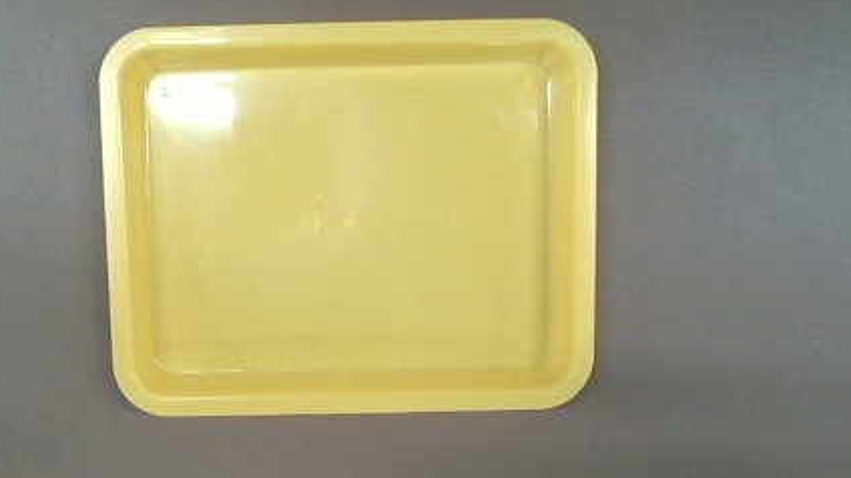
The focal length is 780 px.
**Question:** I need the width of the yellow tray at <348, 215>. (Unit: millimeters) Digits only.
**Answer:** 339

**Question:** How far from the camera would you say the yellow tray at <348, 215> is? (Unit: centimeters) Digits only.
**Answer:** 55.5

